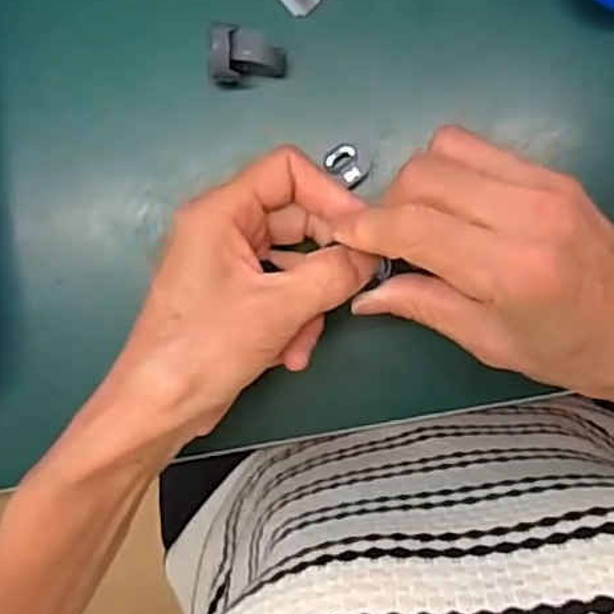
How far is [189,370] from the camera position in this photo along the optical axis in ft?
0.862

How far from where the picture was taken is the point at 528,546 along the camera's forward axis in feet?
0.854

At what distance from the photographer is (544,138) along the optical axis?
34.9cm

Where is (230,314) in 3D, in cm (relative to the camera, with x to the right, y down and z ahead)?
(-2.7, 0.3, 26.6)

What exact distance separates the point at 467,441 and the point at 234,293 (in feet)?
0.539

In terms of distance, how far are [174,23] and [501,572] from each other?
0.287 meters

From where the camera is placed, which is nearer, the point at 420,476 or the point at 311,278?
the point at 311,278

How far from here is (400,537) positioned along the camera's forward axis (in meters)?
0.279

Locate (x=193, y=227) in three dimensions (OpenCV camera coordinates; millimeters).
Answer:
(-41, -29, 274)

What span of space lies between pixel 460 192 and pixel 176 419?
0.416 ft

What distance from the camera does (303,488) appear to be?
0.368 metres

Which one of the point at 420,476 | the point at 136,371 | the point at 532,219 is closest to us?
the point at 532,219

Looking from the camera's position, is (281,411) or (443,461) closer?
(443,461)

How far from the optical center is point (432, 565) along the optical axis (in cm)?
26.1

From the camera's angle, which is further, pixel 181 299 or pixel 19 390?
pixel 19 390

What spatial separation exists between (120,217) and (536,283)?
212mm

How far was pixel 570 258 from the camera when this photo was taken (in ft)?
0.792

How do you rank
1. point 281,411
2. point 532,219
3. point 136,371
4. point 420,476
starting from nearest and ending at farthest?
point 532,219 → point 136,371 → point 420,476 → point 281,411

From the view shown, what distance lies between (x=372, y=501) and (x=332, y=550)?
0.165 feet

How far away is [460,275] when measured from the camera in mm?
248

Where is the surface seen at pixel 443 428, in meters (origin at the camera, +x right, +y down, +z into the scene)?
(0.072, 0.064, 0.396)

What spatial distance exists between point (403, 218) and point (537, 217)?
1.73 inches

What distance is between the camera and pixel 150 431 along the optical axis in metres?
0.268
